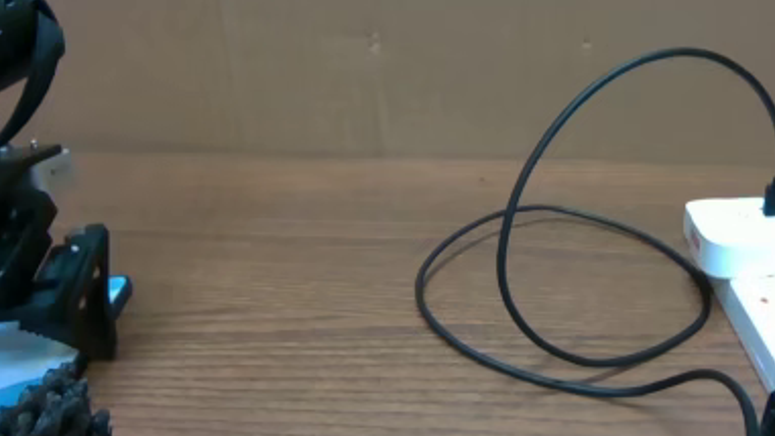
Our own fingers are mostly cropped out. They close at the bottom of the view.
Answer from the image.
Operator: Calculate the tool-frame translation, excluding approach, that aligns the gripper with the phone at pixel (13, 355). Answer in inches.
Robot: 9.7 inches to the left, 7.0 inches down
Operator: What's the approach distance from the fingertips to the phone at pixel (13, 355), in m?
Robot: 0.226 meters
